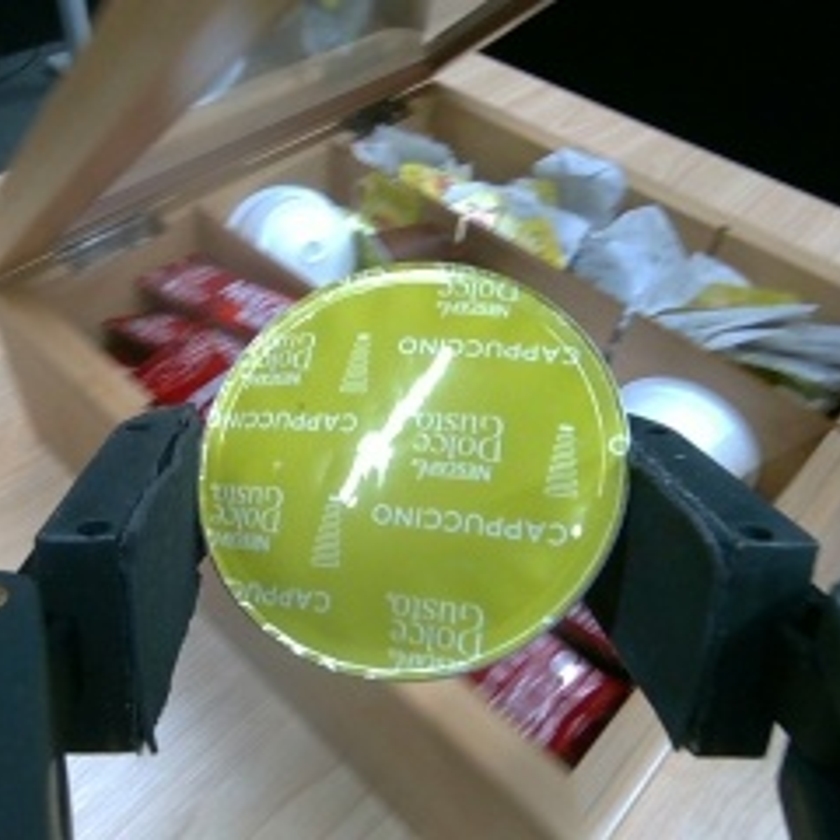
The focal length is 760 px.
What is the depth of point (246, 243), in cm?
26.4
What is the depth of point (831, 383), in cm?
23.9
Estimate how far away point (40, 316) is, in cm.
23.5
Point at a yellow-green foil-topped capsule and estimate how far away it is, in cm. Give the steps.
Pixel: (411, 481)
Opposite edges: (204, 470), (624, 470)
Size in pixels = 624 − 204 = 420 px
Physical size ≈ 4.6 cm
Depth = focal length × physical size / size in pixels = 760 × 4.6 / 420 = 8.3 cm
